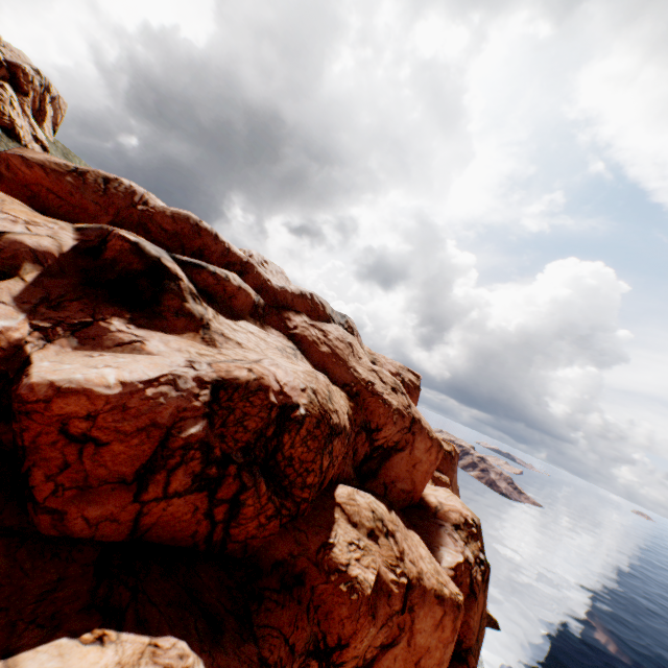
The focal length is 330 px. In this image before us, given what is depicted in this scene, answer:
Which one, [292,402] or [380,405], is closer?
[292,402]

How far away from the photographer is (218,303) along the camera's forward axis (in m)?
25.6

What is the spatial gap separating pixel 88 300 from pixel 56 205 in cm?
1190

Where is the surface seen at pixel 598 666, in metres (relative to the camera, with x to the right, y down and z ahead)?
(37.65, 47.31, 47.53)

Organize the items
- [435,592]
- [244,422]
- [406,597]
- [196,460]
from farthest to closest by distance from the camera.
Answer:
[435,592], [406,597], [244,422], [196,460]

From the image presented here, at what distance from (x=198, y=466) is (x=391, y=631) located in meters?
16.5

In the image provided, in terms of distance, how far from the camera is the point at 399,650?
2047cm

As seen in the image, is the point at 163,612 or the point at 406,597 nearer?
the point at 163,612

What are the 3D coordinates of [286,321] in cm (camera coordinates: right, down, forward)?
(-443, -112, 3117)

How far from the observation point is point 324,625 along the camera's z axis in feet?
54.7

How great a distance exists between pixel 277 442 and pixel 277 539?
16.7 feet

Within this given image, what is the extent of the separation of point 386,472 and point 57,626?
2796 centimetres

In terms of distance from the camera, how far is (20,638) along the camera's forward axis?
9.39 m

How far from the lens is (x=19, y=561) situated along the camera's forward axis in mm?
11195

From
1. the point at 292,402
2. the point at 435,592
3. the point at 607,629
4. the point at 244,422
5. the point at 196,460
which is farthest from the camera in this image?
the point at 607,629

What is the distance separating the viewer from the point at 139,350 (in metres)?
17.4

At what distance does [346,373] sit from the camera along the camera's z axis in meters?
31.4

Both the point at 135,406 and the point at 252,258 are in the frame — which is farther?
the point at 252,258

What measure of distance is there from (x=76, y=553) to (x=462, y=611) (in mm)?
25311

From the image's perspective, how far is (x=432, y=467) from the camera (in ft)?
122

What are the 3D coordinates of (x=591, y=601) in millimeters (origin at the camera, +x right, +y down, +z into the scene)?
(52526, 54657, 68188)

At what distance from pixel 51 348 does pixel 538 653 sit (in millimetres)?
65277

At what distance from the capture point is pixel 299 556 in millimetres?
17719
